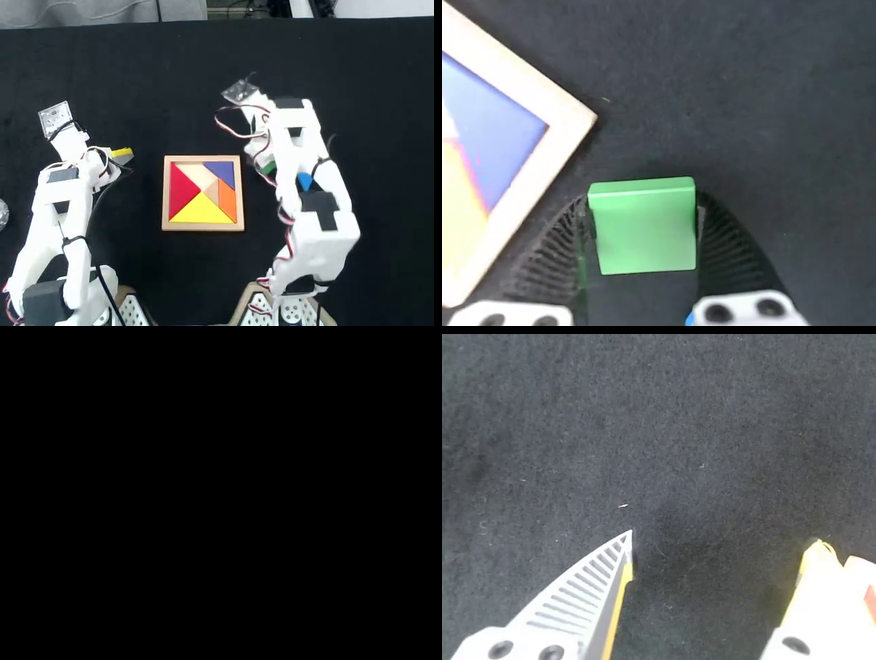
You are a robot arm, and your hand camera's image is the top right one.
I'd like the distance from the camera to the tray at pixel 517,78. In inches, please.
The depth is 4.6 inches.

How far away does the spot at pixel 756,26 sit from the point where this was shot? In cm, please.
11.6 centimeters or so.

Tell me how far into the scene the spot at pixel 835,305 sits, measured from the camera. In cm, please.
It's about 17.4 centimeters away.

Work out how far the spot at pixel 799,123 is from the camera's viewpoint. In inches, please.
I'd estimate 5.2 inches.

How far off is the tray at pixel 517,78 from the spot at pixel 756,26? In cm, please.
The distance is about 8.8 centimeters.

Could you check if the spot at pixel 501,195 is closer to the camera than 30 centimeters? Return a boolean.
true

